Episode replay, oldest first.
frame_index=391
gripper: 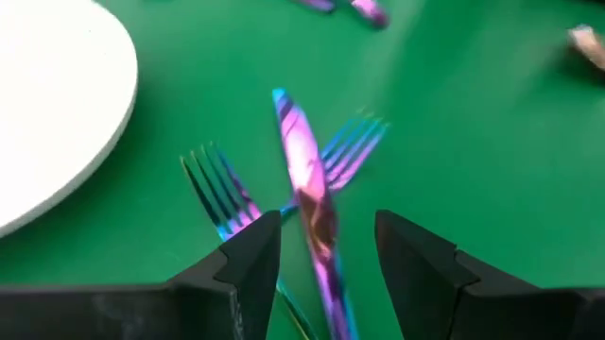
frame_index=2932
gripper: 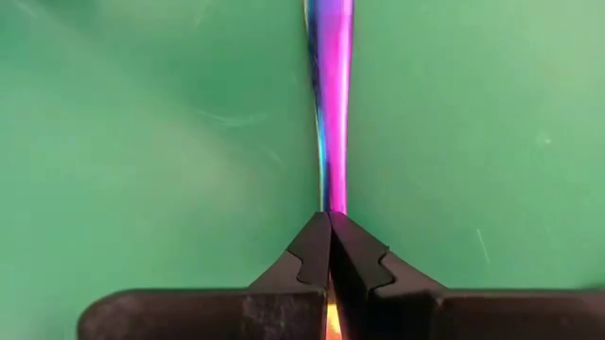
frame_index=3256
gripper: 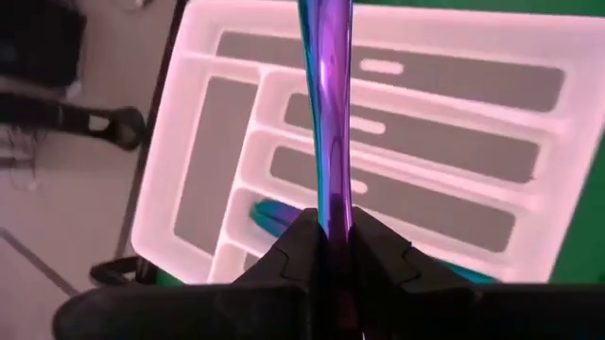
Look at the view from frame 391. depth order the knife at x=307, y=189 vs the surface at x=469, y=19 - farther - the surface at x=469, y=19
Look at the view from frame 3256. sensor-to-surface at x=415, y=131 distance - 28 cm
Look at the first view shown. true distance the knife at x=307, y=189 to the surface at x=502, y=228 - 11 cm
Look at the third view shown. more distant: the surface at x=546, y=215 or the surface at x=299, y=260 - the surface at x=546, y=215
